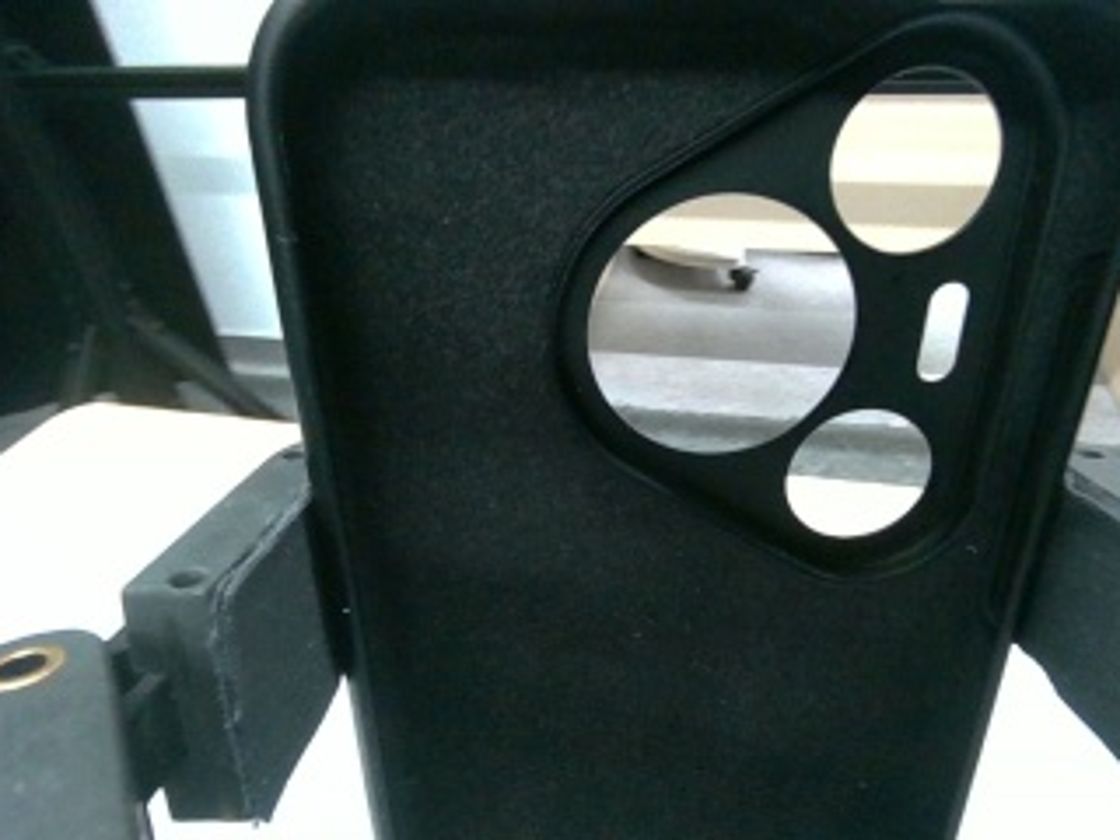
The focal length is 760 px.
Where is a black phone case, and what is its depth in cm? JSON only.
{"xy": [656, 666], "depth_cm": 8.5}
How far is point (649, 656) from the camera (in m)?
0.085
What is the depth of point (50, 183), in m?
1.226
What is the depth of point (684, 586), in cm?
8.1
